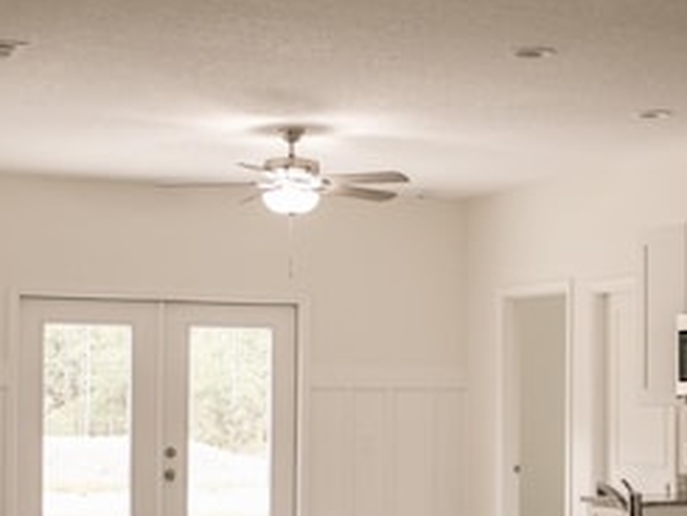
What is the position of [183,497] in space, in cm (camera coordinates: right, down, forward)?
(-95, 143, 916)

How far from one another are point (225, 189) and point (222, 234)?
0.27 metres

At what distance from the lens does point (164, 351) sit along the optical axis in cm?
918

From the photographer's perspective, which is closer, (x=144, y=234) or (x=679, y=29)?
(x=679, y=29)

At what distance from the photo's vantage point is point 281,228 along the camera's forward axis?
372 inches

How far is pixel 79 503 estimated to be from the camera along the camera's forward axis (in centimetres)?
894

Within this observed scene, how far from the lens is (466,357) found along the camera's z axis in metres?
9.78

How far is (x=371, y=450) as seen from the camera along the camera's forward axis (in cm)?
954

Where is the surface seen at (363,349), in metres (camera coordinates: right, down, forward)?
(0.12, 0.57, 9.58)

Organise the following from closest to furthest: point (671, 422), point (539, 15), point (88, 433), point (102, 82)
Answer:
point (539, 15) → point (102, 82) → point (671, 422) → point (88, 433)

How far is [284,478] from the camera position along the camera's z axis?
9389 millimetres

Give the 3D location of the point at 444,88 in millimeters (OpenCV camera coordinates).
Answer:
(409, -682, 6193)

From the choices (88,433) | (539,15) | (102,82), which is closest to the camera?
(539,15)

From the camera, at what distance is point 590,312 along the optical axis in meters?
8.39

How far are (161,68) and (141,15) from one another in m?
0.80

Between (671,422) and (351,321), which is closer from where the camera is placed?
(671,422)

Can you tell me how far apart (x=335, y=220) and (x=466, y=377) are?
132cm

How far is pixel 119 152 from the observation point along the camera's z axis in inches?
314

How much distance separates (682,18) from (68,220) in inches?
190

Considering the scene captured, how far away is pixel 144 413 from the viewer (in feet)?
29.9

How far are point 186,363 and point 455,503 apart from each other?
6.40 feet

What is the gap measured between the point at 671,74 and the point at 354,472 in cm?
436

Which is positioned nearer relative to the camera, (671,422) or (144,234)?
(671,422)
